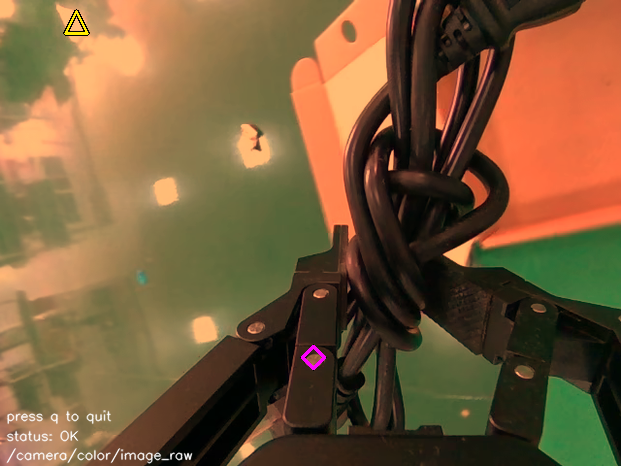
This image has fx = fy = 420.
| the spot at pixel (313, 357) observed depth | 96 mm |
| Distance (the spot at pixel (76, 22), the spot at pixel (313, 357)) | 982 mm |
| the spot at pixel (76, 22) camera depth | 854 mm |
